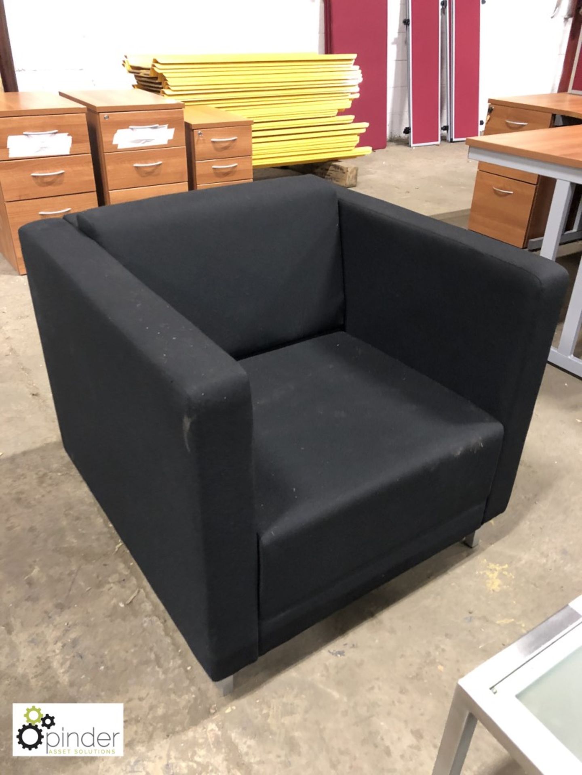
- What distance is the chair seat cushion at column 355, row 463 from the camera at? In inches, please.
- 65.2 in.
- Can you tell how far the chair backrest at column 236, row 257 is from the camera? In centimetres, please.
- 190.9 cm.
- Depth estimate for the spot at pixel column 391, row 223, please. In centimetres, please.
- 190.8 cm.
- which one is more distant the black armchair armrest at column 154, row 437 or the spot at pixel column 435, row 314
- The spot at pixel column 435, row 314.
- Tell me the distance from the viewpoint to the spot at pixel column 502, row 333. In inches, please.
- 68.1 in.
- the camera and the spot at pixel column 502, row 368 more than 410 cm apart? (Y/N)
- N.
